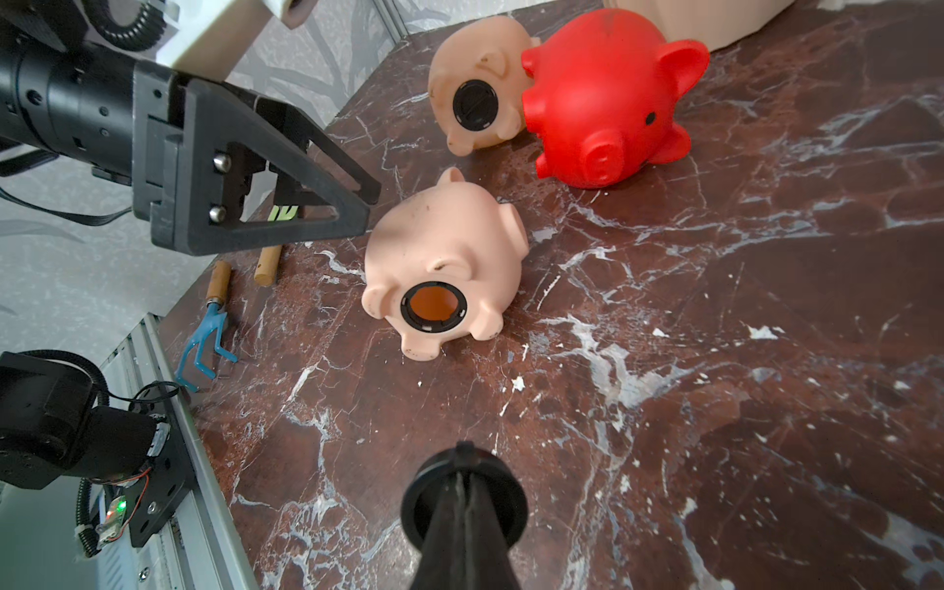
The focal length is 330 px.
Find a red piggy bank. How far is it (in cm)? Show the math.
Location: (611, 76)
Edges: (522, 101), (681, 96)
Size in pixels = √((681 - 522)² + (101 - 96)²) = 159 px
True size ≈ 10.6 cm
Depth = focal length × true size / size in pixels = 330 × 10.6 / 159 = 22.0 cm
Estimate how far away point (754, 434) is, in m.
0.169
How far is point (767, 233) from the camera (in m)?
0.211
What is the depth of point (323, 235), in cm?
17.0
